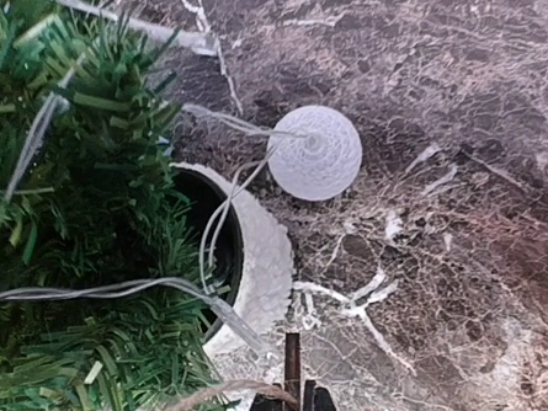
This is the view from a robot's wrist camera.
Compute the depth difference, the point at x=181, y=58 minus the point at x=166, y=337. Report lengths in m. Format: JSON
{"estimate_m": 0.234}
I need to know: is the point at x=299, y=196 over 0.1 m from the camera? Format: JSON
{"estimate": true}
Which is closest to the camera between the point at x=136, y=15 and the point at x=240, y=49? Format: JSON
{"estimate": "point at x=240, y=49"}
